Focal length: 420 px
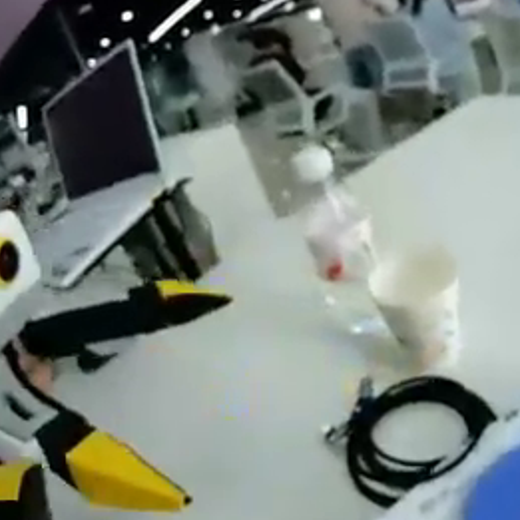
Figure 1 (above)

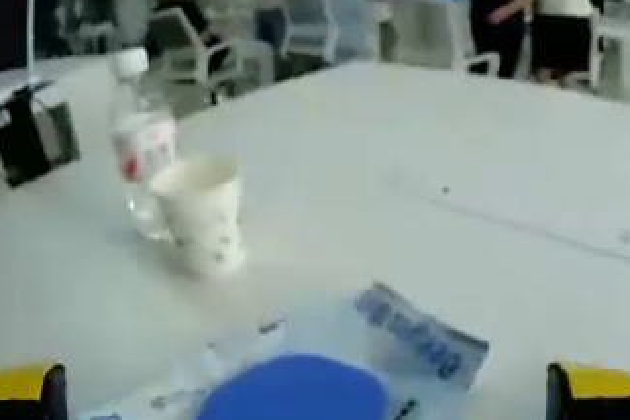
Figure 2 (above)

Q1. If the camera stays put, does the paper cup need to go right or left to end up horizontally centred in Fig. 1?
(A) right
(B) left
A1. (B)

